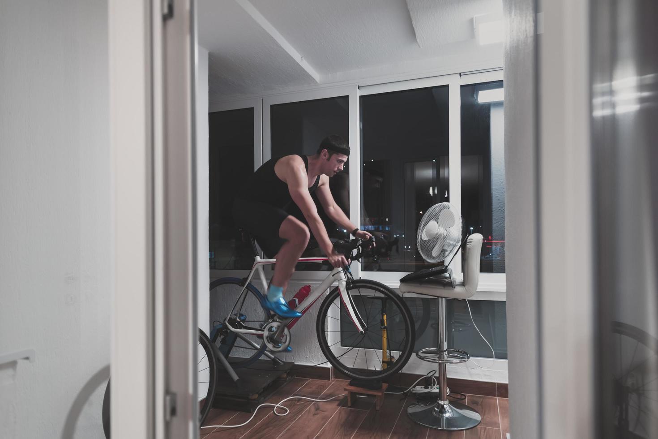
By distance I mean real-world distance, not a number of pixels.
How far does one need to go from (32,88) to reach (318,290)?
7.31ft

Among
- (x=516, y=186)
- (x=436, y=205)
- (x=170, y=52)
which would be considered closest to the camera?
(x=170, y=52)

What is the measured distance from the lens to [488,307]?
2.80 meters

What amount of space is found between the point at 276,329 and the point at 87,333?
1972 millimetres

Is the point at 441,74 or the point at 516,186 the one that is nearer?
the point at 516,186

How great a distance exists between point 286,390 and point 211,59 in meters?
2.46

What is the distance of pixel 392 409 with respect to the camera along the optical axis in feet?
8.45

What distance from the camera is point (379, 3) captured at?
223 centimetres

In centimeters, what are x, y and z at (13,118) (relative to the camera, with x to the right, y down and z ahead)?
(-86, -27, 106)

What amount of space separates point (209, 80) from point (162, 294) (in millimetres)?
2666

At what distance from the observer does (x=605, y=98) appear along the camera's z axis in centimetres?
55

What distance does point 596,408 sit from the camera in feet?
1.85

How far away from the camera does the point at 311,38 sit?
8.61 ft

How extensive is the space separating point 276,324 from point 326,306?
40 centimetres

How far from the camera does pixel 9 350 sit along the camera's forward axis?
1057 millimetres

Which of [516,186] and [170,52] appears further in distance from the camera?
[516,186]

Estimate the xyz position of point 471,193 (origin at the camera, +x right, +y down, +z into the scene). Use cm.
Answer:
(105, -19, 287)

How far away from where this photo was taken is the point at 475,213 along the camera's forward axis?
2.86 m

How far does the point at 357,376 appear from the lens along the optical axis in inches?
108

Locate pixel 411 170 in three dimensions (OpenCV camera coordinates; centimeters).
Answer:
(64, -38, 301)

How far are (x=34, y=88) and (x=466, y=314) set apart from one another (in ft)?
9.01

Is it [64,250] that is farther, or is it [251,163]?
[251,163]

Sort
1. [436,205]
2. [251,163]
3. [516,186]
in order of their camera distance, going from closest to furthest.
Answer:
[516,186]
[436,205]
[251,163]
